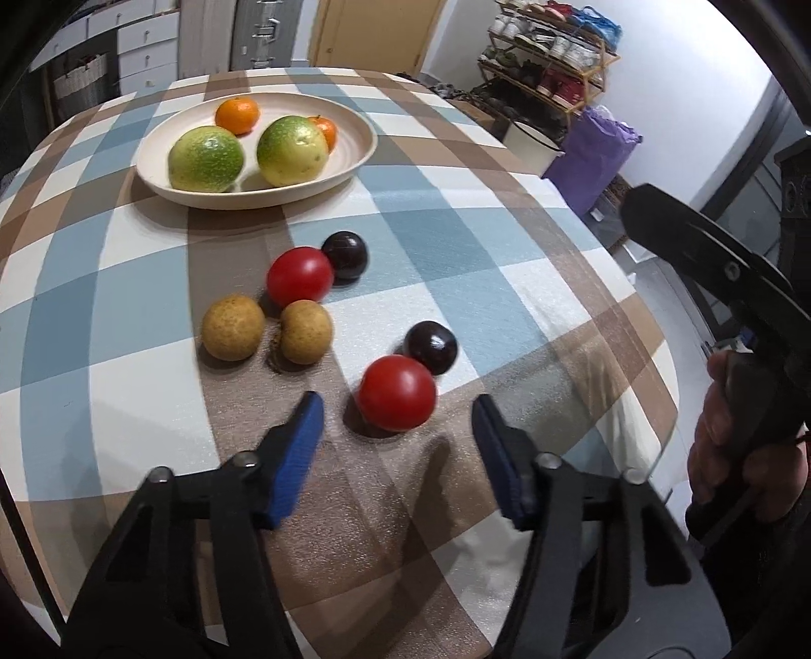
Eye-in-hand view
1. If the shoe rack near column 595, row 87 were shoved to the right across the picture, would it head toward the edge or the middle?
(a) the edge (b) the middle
(a)
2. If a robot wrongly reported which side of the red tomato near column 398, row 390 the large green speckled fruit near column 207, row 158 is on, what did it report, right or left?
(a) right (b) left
(a)
